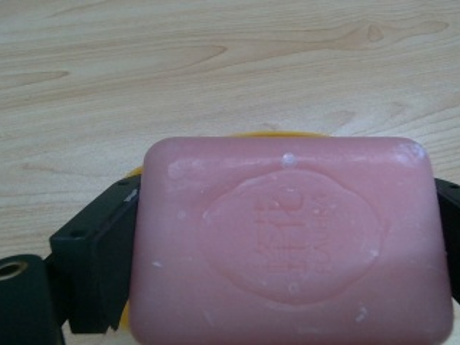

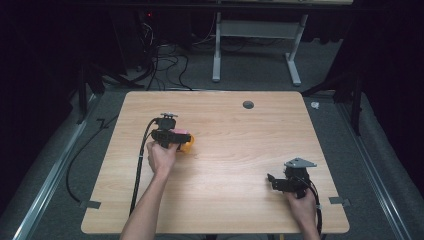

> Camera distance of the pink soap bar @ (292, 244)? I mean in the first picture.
70 mm.
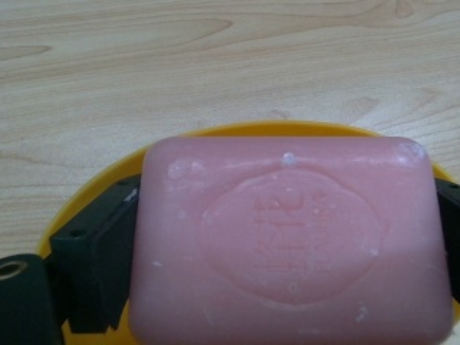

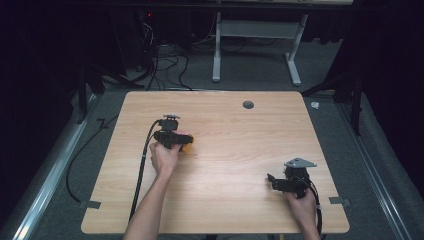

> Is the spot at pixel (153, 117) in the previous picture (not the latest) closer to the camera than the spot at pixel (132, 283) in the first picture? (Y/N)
N.
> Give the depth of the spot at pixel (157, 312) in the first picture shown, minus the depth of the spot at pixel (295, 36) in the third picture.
-107 mm.
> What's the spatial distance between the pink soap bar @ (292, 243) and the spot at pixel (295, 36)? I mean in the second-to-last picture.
145 mm.
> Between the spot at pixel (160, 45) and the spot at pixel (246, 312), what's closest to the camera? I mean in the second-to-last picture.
The spot at pixel (246, 312).
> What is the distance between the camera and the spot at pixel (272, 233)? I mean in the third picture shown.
70 mm.
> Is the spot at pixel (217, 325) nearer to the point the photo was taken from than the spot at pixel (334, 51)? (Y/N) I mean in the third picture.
Y.
